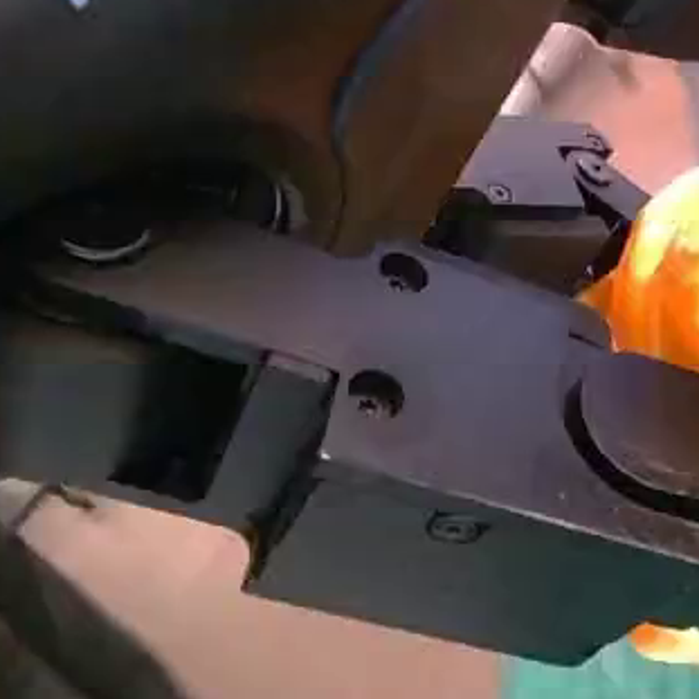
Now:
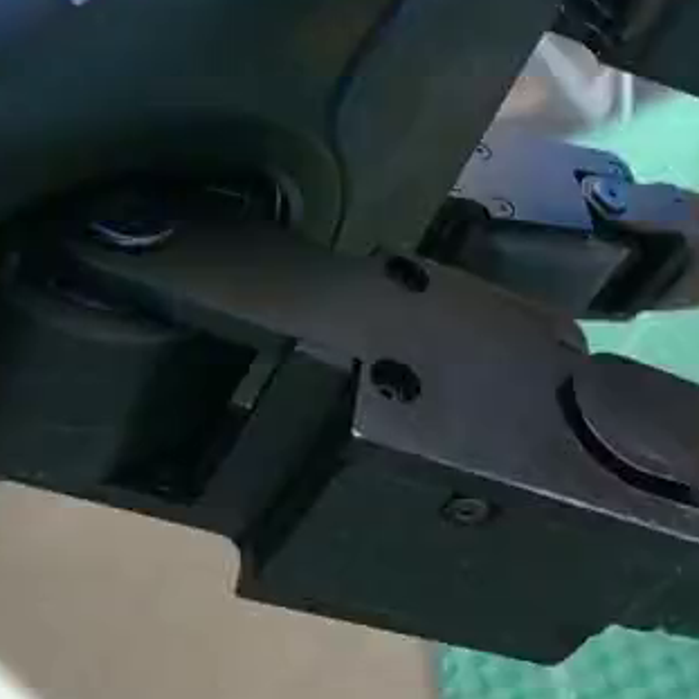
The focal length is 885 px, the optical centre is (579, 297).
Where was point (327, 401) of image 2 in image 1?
on the gripper
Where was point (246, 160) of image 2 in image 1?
on the gripper
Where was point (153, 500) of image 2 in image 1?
on the gripper
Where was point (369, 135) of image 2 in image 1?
on the gripper
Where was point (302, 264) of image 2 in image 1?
on the gripper
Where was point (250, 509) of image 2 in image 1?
on the gripper
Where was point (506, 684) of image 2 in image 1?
out of view
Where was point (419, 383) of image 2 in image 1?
on the gripper
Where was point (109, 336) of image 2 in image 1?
on the gripper
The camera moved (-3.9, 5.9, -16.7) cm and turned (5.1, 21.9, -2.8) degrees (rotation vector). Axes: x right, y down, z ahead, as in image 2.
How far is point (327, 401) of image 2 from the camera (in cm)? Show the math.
In image 1: it moves with the camera, so can't triangulate
Estimated depth ≈ 6.3 cm
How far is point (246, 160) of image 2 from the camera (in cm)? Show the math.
In image 1: it moves with the camera, so can't triangulate
Estimated depth ≈ 6.4 cm
